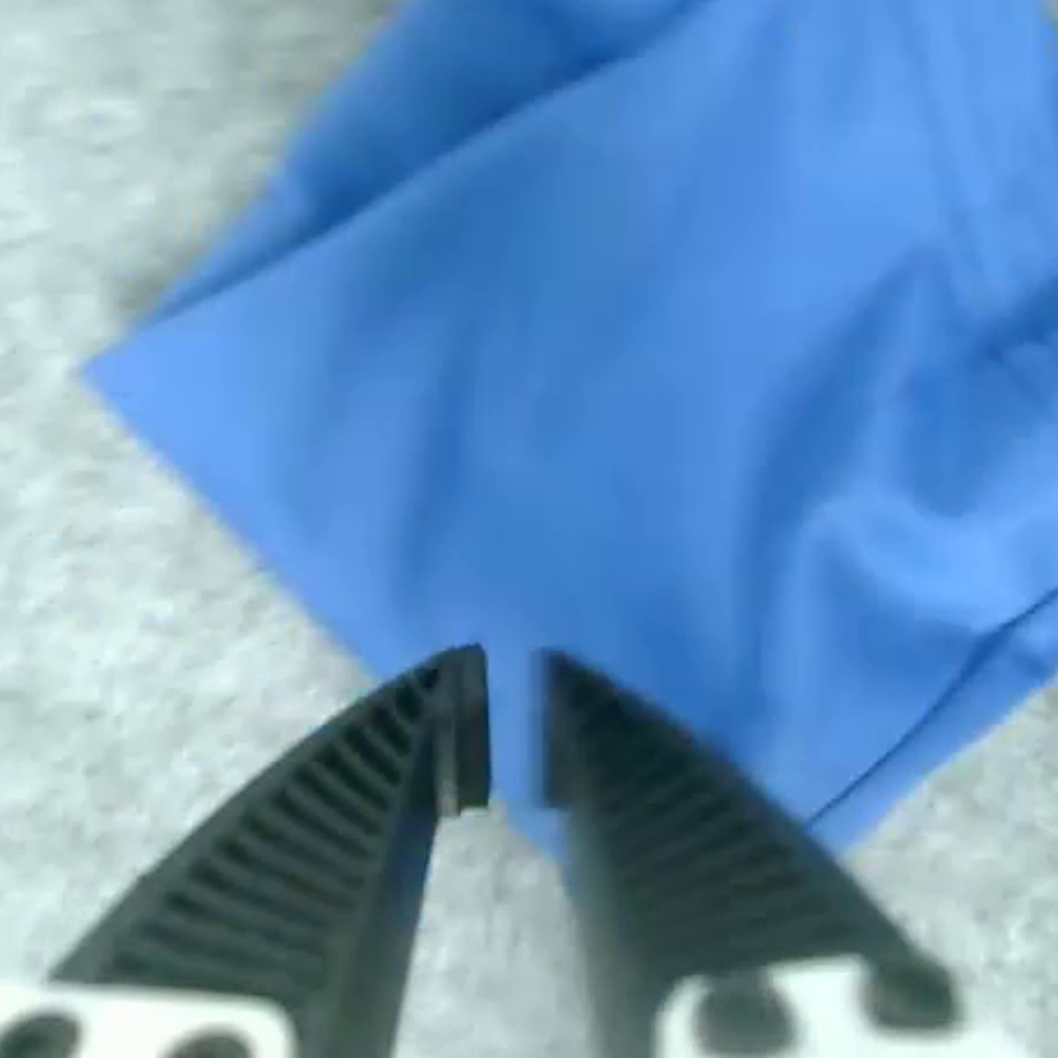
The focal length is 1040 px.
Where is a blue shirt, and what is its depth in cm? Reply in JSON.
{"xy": [730, 364], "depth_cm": 19.7}
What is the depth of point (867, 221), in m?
0.19
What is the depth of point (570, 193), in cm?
19.3
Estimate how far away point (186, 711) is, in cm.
23.3
